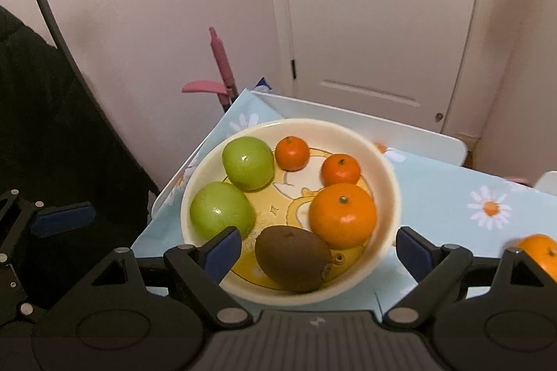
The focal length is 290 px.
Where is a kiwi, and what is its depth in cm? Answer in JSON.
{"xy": [293, 259], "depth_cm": 20.5}
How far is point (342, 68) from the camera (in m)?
1.271
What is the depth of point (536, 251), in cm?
18.9
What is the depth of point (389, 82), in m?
1.234
